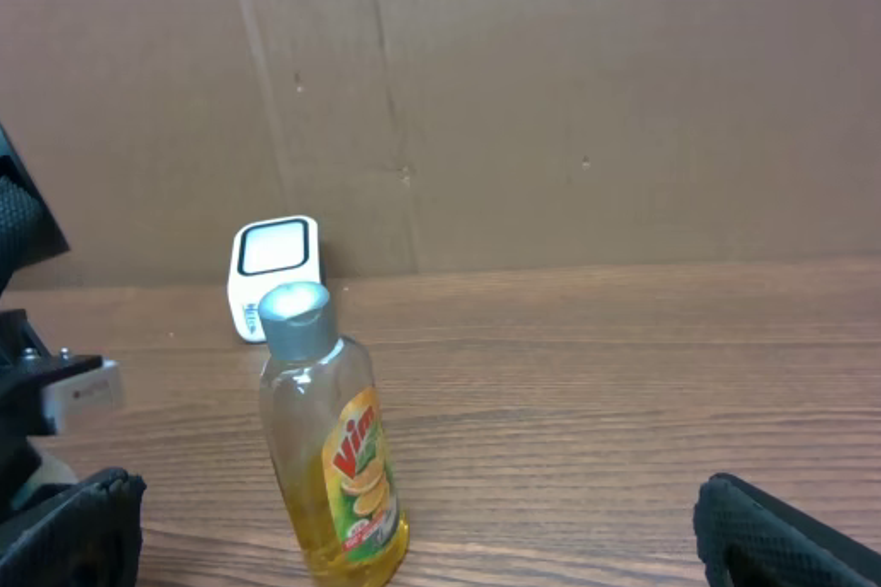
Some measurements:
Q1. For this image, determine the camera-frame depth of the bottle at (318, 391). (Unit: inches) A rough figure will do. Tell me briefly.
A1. Roughly 9 inches from the viewpoint.

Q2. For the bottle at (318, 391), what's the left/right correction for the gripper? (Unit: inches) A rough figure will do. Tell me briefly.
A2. About 2 inches to the left.

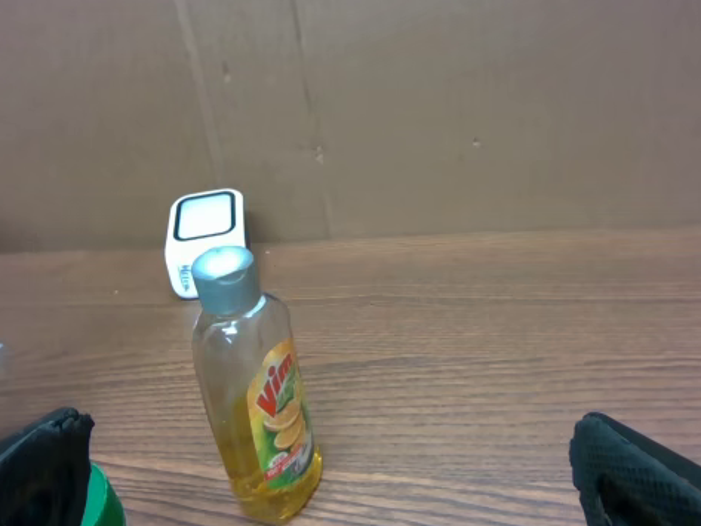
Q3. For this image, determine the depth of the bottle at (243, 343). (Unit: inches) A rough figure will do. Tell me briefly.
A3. Roughly 9 inches from the viewpoint.

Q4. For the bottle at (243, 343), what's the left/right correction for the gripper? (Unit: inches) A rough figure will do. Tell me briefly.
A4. About 2 inches to the left.

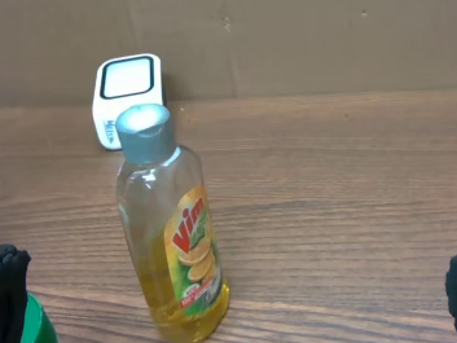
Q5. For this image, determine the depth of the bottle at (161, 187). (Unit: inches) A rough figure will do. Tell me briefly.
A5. Roughly 9 inches from the viewpoint.

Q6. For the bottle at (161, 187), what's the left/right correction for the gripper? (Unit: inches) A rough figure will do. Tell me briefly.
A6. About 2 inches to the left.

